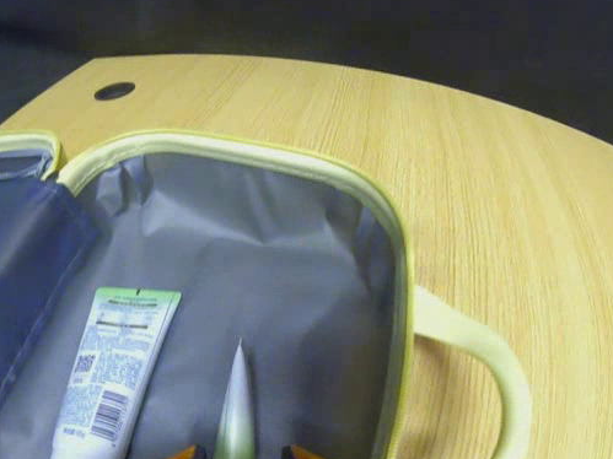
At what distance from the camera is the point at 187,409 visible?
0.586ft

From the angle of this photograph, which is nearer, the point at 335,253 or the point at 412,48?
the point at 335,253

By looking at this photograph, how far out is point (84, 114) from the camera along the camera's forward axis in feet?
1.318

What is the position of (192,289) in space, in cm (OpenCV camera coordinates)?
(-6.7, 3.9, 22.9)

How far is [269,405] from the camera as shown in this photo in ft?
0.603

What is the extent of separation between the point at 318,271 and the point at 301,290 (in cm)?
1.8

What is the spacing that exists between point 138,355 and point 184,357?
0.084ft

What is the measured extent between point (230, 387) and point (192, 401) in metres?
0.024

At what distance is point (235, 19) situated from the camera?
496mm

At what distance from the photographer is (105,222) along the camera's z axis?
0.240m

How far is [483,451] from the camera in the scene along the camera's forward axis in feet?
0.601

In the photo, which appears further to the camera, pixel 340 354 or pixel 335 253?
pixel 335 253

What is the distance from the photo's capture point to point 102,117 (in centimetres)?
39.4

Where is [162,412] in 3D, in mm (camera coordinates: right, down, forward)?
(-71, 104, 176)

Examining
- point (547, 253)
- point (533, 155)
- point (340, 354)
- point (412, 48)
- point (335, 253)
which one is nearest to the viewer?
point (340, 354)

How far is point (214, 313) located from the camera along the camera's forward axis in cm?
22.0

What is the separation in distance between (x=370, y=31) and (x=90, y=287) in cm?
48.0

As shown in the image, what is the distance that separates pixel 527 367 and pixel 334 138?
26.6cm

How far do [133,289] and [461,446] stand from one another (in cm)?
21.8

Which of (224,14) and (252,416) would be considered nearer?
(252,416)

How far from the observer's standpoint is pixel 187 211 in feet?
0.841

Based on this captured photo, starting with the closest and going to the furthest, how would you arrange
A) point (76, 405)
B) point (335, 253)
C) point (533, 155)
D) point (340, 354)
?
point (76, 405) → point (340, 354) → point (335, 253) → point (533, 155)

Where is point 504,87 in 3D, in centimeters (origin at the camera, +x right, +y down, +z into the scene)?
(27.8, -23.5, 48.5)
